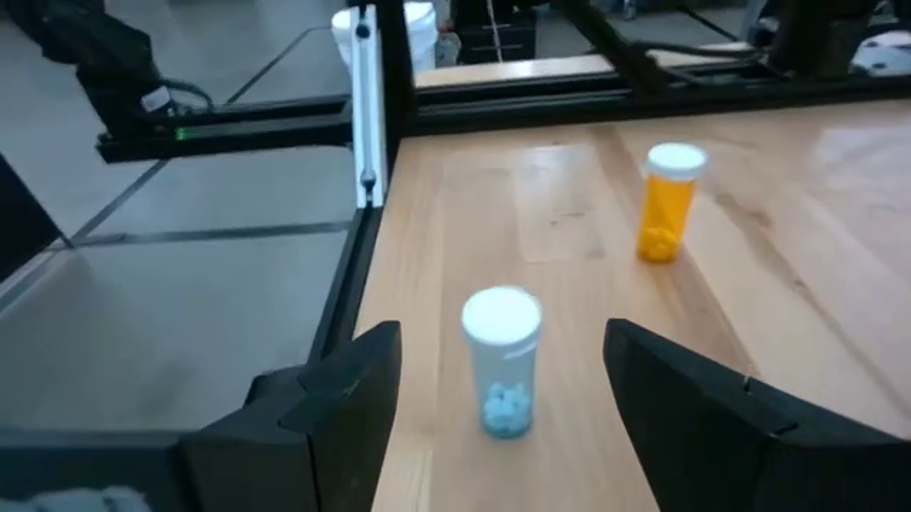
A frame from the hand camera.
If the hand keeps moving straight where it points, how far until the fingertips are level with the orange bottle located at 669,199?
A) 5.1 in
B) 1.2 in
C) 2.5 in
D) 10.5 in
A) 5.1 in
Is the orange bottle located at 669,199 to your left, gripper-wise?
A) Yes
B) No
B) No
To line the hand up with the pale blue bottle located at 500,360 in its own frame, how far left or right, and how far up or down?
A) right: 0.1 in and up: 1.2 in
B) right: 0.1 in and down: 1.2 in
B) right: 0.1 in and down: 1.2 in
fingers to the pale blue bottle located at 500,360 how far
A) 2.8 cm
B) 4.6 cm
B) 4.6 cm
